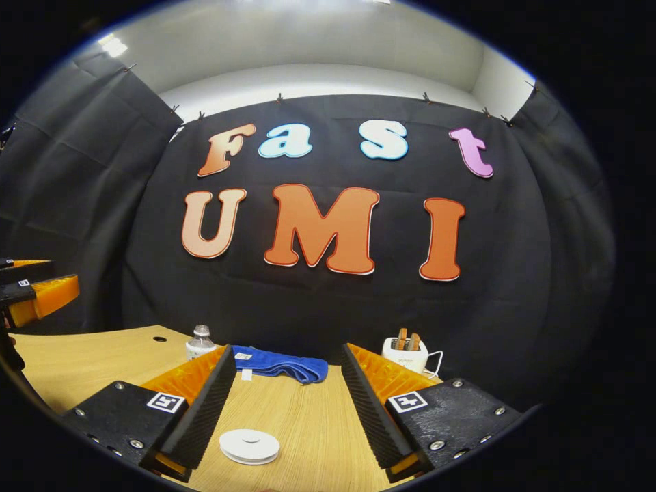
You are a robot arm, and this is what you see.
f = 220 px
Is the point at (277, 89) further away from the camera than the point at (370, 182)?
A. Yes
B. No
A
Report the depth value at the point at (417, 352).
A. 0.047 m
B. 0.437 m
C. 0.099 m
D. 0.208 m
B
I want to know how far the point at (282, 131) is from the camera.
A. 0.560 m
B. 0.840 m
B
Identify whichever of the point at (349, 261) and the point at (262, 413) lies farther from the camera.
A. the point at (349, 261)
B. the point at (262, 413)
A
